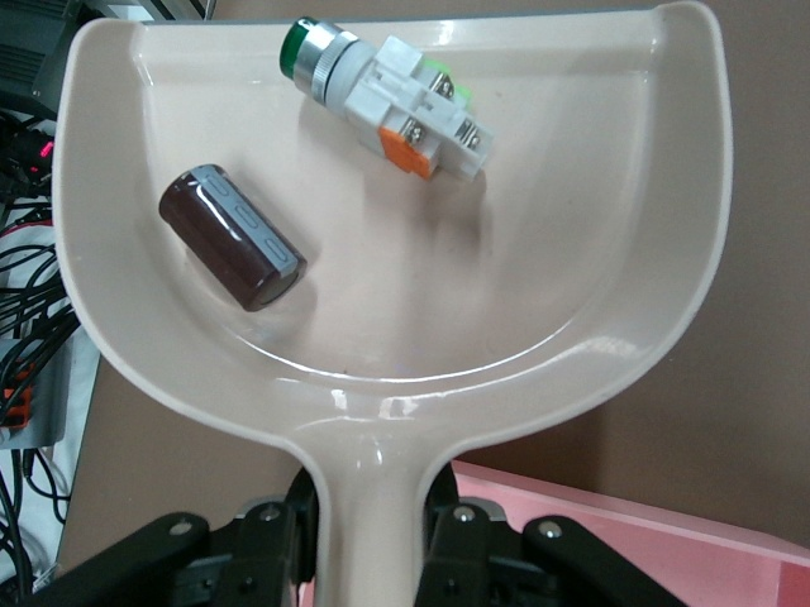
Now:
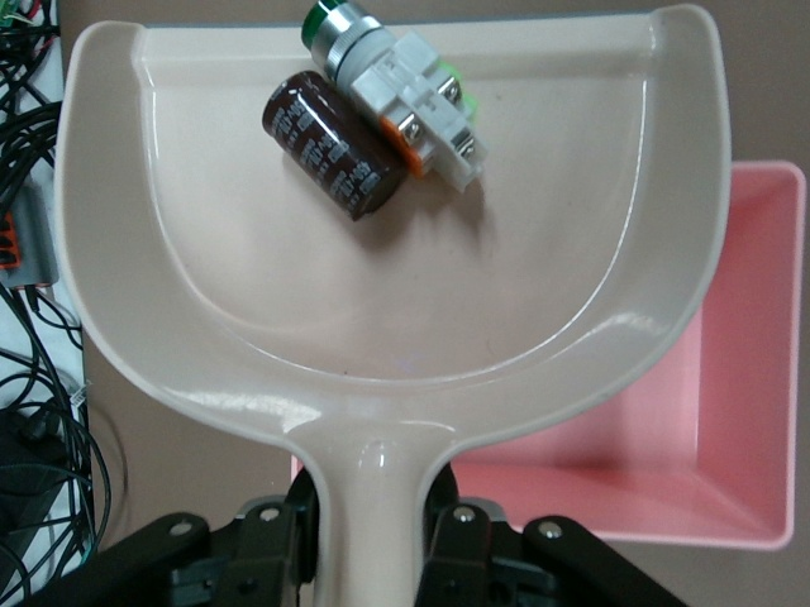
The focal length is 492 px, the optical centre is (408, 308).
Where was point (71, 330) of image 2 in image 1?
[59, 500]
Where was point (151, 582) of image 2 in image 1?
on the gripper
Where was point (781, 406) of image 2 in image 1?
out of view
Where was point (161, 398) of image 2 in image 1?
moved
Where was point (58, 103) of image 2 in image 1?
hidden
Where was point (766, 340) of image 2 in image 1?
out of view
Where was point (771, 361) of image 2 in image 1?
out of view
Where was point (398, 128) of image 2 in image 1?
moved
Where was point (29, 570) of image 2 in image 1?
out of view
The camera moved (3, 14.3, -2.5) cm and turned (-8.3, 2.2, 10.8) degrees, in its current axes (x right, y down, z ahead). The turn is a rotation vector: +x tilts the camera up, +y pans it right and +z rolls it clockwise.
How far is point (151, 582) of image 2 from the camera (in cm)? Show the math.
In image 1: it moves with the camera, so can't triangulate
Estimated depth: about 9.8 cm
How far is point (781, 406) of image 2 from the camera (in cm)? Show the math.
In image 1: out of view, so can't triangulate
Estimated depth: about 30.2 cm
